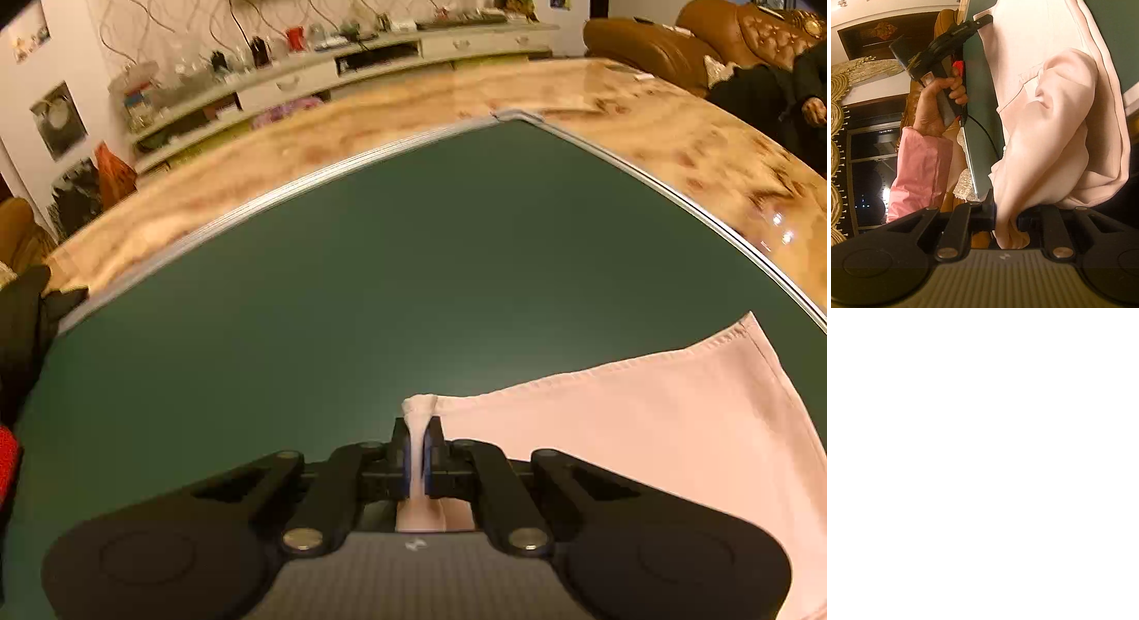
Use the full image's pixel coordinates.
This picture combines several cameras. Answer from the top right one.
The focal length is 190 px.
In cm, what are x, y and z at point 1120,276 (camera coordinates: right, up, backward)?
(3.7, -3.5, -3.7)

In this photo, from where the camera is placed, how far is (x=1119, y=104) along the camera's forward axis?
0.114 m

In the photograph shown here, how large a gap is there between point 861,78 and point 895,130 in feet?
3.483

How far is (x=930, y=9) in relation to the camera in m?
2.054

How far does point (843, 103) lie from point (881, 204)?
70.14 inches

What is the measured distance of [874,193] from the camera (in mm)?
2928

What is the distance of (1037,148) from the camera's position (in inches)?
3.47

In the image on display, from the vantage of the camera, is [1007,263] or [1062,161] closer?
[1007,263]

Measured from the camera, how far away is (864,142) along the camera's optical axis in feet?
9.627

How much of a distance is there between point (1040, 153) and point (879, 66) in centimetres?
327.5

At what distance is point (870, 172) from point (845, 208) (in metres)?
0.779

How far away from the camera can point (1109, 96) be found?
11.8 cm

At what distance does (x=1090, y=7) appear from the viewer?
0.124 metres

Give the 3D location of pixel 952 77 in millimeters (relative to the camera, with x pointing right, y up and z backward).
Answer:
(-66, 146, -352)

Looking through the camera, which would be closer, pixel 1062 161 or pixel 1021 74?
pixel 1062 161

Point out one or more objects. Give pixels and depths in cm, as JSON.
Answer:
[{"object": "pink sleeve", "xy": [920, 170], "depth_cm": 37.9}]

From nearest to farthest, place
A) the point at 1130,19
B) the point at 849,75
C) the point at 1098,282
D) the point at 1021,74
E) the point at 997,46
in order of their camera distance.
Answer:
the point at 1098,282
the point at 1130,19
the point at 1021,74
the point at 997,46
the point at 849,75

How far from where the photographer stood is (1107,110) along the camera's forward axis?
117 mm
